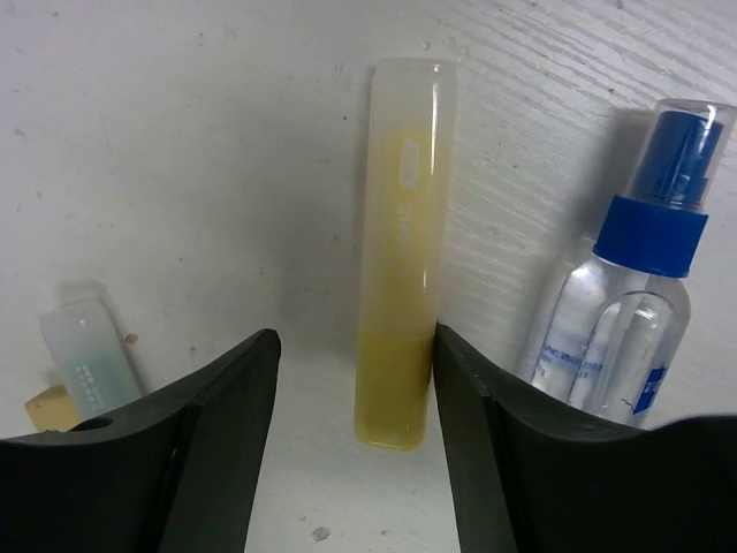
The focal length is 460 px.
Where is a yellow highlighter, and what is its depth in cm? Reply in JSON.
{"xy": [400, 254], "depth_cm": 13.3}
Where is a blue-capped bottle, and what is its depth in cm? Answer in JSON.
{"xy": [629, 311], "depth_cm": 11.5}
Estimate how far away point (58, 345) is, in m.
0.168
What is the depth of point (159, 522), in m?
0.068
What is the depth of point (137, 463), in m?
0.061
